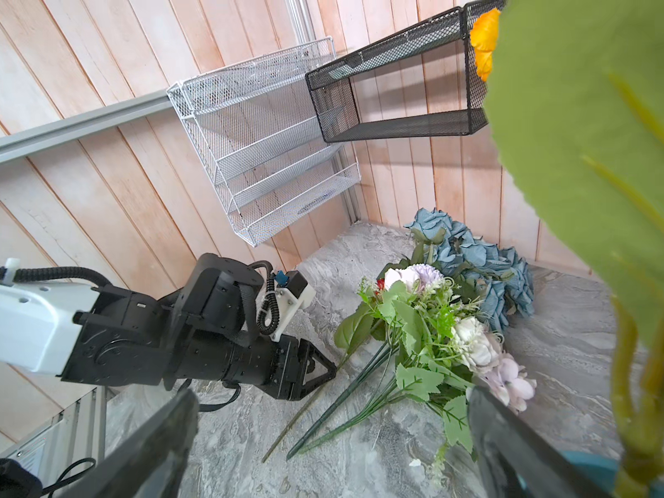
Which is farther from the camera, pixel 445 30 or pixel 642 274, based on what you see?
pixel 445 30

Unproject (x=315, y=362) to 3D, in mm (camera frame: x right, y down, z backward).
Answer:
(-26, 155, -408)

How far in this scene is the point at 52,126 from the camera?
0.440 metres

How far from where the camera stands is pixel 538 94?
73 mm

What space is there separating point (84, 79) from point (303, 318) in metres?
0.558

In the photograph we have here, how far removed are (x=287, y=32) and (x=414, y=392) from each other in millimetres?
749

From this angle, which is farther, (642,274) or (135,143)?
(135,143)

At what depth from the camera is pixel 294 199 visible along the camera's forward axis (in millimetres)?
626

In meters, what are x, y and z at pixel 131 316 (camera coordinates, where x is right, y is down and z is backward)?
(-0.183, 0.057, -0.252)

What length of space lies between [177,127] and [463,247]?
583 millimetres

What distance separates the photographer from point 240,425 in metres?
0.414

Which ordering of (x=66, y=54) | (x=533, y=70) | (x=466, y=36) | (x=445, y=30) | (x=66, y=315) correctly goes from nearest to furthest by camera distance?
(x=533, y=70)
(x=66, y=315)
(x=466, y=36)
(x=445, y=30)
(x=66, y=54)

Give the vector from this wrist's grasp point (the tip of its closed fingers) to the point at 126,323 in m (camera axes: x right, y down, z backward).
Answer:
(-0.179, 0.012, -0.148)

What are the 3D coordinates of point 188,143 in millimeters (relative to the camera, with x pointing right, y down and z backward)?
(-305, -210, -584)

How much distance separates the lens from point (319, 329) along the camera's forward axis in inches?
20.60

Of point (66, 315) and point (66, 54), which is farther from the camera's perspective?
point (66, 54)

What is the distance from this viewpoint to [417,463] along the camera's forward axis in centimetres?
31.2

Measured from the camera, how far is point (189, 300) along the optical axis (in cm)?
26.1

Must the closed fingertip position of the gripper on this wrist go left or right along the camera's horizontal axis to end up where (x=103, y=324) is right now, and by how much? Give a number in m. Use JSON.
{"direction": "left", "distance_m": 0.189}

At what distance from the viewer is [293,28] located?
0.660 m

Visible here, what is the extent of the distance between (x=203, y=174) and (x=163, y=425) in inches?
24.61

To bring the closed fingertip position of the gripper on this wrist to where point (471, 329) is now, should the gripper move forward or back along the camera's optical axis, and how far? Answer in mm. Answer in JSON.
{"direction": "forward", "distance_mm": 184}

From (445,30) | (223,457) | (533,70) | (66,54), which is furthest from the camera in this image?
(66,54)

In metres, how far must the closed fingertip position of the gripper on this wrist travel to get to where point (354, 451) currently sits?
0.306

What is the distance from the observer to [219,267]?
0.278m

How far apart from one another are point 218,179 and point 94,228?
0.241 metres

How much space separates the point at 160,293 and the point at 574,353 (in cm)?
73.8
